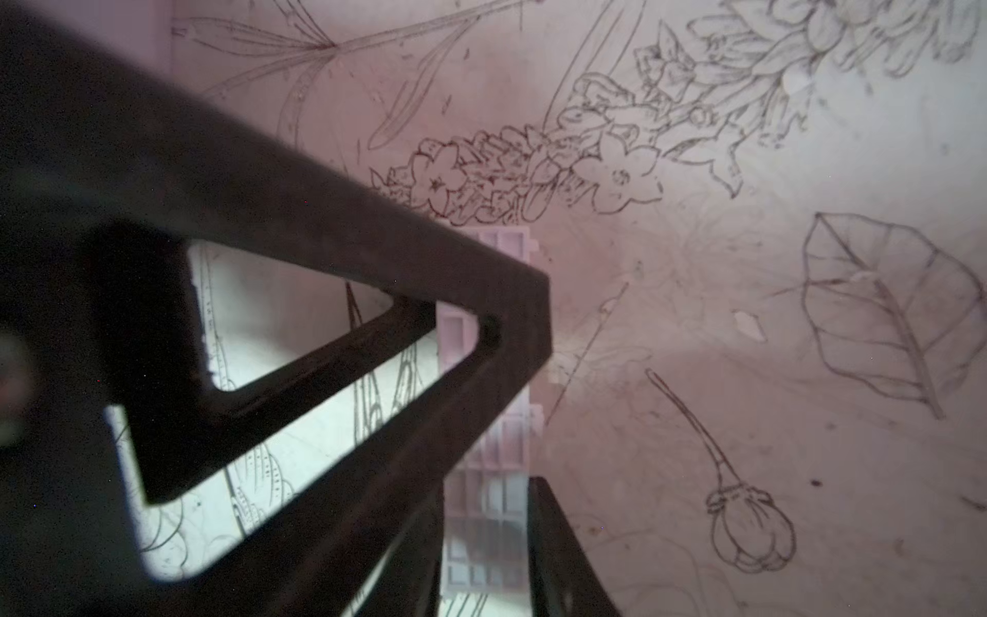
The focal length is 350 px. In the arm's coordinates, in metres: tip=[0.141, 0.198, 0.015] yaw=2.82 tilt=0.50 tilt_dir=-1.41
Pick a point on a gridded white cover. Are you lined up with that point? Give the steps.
Gridded white cover: pixel (485, 551)
Where the gripper would land: (488, 498)
Gap right in the image ≈ -0.002 m
Gap up in the image ≈ -0.016 m
Image right, in the arm's axes = (cos(yaw), sin(yaw)) = (cos(2.82), sin(2.82)) = (-0.949, 0.316)
Image up, in the arm's axes = (-sin(yaw), cos(yaw)) = (-0.316, -0.949)
Move = gap right × image right + gap up × image up = -0.002 × (-0.949, 0.316) + (-0.016) × (-0.316, -0.949) = (0.007, 0.015) m
New position = tip + move = (0.141, 0.198) + (0.007, 0.015) = (0.148, 0.213) m
Distance to move = √(0.007² + 0.015²) = 0.017 m
Lined up (within 0.02 m)? 0.017 < 0.02, so yes
